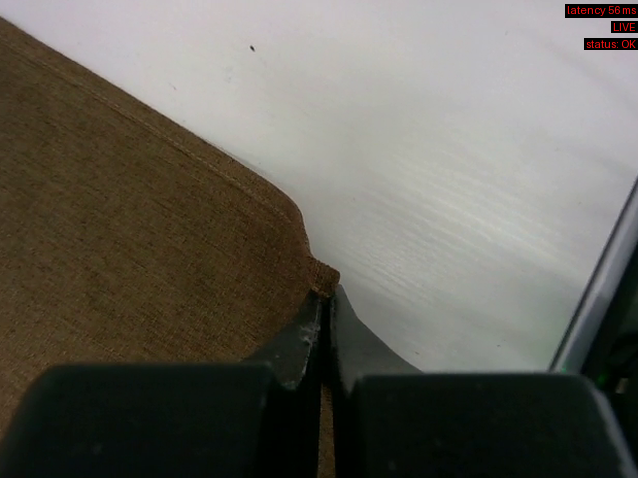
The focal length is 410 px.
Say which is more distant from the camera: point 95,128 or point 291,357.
point 95,128
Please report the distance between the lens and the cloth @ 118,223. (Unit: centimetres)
17.4
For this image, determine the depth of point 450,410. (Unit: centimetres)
3.2
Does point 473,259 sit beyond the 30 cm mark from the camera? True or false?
False.
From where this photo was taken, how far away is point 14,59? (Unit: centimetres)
18.5
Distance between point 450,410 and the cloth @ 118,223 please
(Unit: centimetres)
17.3
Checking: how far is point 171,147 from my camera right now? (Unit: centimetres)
18.0
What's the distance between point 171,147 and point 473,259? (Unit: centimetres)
14.4
